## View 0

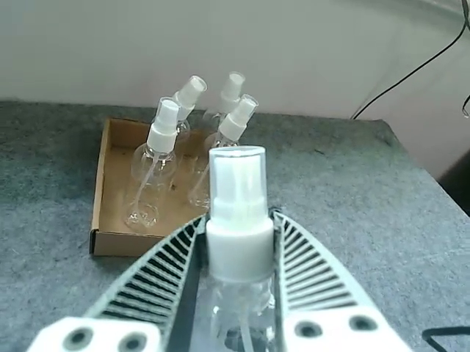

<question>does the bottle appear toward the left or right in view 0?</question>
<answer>Left.</answer>
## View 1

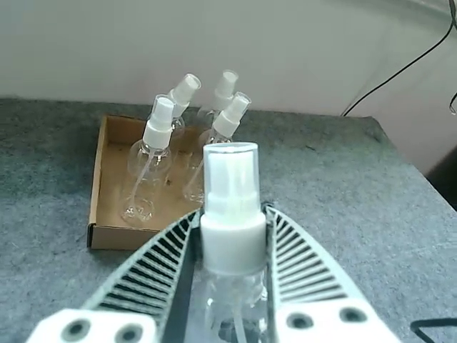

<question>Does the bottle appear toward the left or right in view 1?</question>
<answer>Left.</answer>
